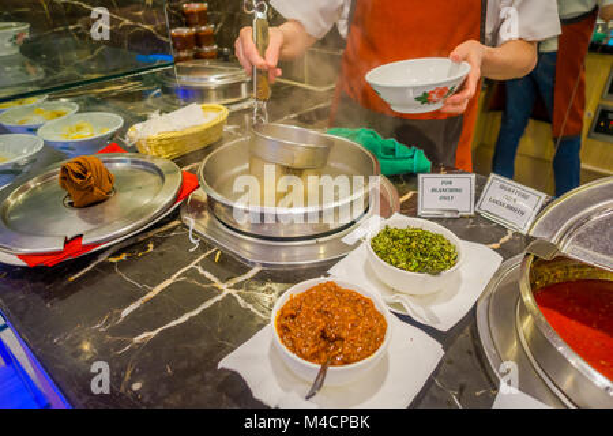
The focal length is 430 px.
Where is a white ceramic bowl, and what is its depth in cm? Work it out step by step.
Location: (333, 371)
Endpoints: (271, 323), (386, 352)
Apparent size = sqrt((386 - 271)**2 + (352 - 323)**2) = 119 px
True size ~ 12.4 cm
Distance = focal length * true size / apparent size = 430 * 12.4 / 119 = 44.8 cm
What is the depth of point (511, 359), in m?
0.497
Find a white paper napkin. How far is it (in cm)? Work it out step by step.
Location: (360, 393)
Endpoints: (218, 365), (433, 368)
Apparent size = sqrt((433 - 218)**2 + (368 - 365)**2) = 215 px
True size ~ 24.1 cm
Distance = focal length * true size / apparent size = 430 * 24.1 / 215 = 48.2 cm
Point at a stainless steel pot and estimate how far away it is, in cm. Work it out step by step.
Location: (286, 217)
Endpoints: (207, 195), (368, 192)
Apparent size = sqrt((368 - 207)**2 + (195 - 192)**2) = 161 px
True size ~ 26.6 cm
Distance = focal length * true size / apparent size = 430 * 26.6 / 161 = 71.0 cm
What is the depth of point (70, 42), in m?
0.913
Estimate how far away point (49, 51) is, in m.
0.873
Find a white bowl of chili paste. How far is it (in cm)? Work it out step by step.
Location: (331, 330)
Endpoints: (271, 320), (390, 337)
Apparent size = sqrt((390 - 271)**2 + (337 - 320)**2) = 120 px
True size ~ 13.6 cm
Distance = focal length * true size / apparent size = 430 * 13.6 / 120 = 48.7 cm
